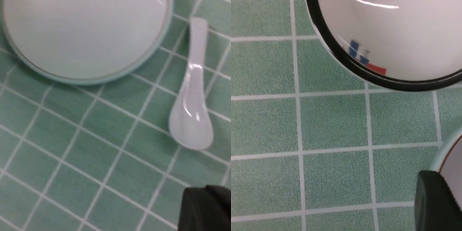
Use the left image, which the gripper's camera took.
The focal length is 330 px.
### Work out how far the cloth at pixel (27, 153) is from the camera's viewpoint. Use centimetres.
The depth is 33.5 cm.

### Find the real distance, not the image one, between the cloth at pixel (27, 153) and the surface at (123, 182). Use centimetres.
About 10.3 cm.

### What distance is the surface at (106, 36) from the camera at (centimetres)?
The camera is 35.5 cm from the surface at (106, 36).

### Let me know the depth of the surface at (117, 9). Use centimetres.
Maybe 36.4 cm.

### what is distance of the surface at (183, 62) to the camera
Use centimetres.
Roughly 35.8 cm from the viewpoint.

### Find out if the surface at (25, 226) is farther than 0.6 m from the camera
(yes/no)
No

